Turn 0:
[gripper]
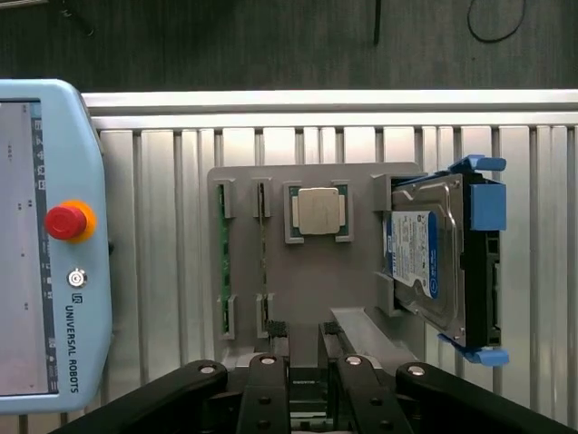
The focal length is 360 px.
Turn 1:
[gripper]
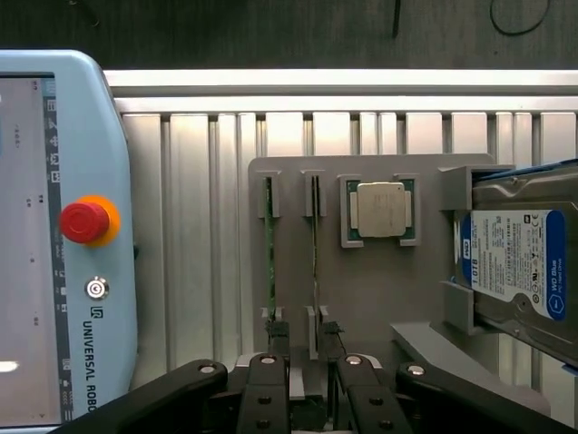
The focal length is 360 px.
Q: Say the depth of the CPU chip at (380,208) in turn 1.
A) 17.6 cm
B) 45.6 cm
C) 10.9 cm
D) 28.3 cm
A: D
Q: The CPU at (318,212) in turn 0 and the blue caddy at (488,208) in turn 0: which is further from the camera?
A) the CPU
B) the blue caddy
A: A
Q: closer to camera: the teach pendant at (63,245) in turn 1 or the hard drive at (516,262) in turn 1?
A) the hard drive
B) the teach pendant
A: A
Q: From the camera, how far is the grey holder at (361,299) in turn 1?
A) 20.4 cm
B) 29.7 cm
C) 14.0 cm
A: B
